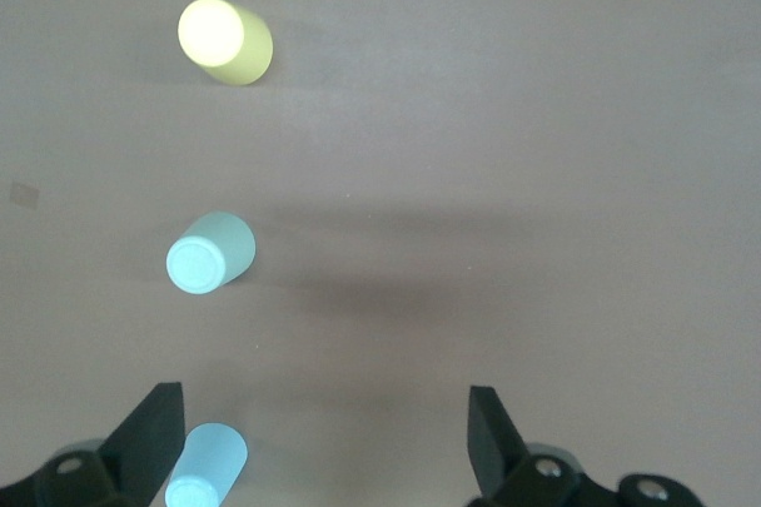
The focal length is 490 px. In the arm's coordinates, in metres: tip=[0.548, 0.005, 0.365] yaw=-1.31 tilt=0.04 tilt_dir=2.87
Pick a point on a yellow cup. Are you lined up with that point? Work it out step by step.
Yellow cup: at (225, 38)
Where the gripper would land: (357, 224)
Offset right in the picture: about -0.107 m
Offset up in the picture: about 0.177 m
Picture right, in the arm's axes = (cos(yaw), sin(yaw)) = (cos(-1.31), sin(-1.31)) = (0.258, -0.966)
Picture up, in the arm's axes = (-sin(yaw), cos(yaw)) = (0.966, 0.258)
Move = offset right * picture right + offset up * picture up = -0.107 * (0.258, -0.966) + 0.177 * (0.966, 0.258) = (0.143, 0.149) m
Target = tip + move = (0.548, 0.005) + (0.143, 0.149) = (0.691, 0.154) m
Length of the move = sqrt(0.143^2 + 0.149^2) = 0.207 m
Lined up (within 0.02 m)? 0.207 >= 0.02, so no
